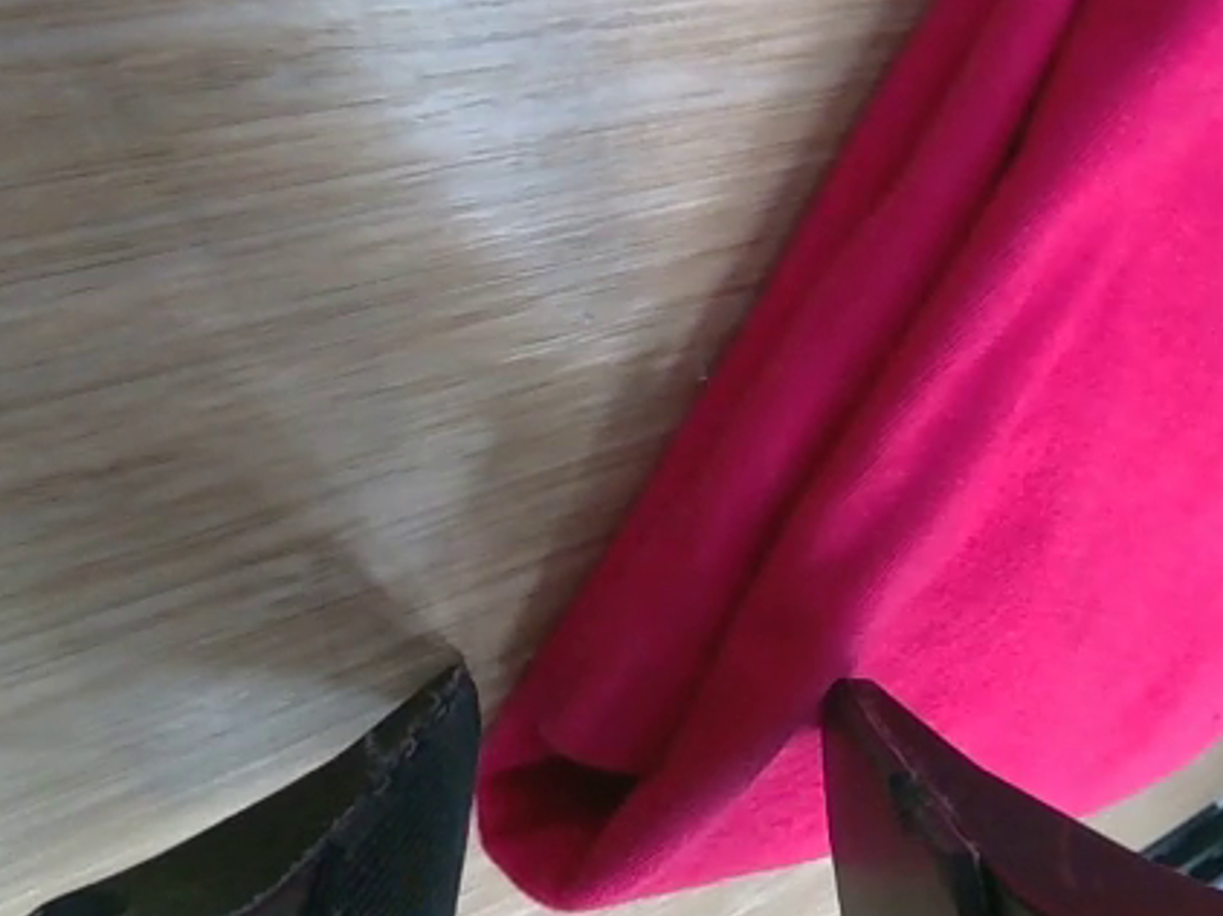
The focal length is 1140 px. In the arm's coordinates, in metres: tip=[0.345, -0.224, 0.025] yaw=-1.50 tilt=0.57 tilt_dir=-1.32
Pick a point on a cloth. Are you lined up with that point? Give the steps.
Cloth: at (1189, 265)
Where the gripper would land: (655, 684)
Gap right in the picture ≈ 0.079 m
Gap up in the picture ≈ 0.041 m
Picture right, in the arm's axes = (cos(yaw), sin(yaw)) = (cos(-1.50), sin(-1.50)) = (0.071, -0.997)
Picture up, in the arm's axes = (-sin(yaw), cos(yaw)) = (0.997, 0.071)
Move = gap right * picture right + gap up * picture up = 0.079 * (0.071, -0.997) + 0.041 * (0.997, 0.071) = (0.046, -0.076) m
Goal = tip + move = (0.345, -0.224) + (0.046, -0.076) = (0.391, -0.300) m
Distance to move = sqrt(0.046^2 + (-0.076)^2) = 0.089 m
Lined up (within 0.02 m)? 0.089 >= 0.02, so no
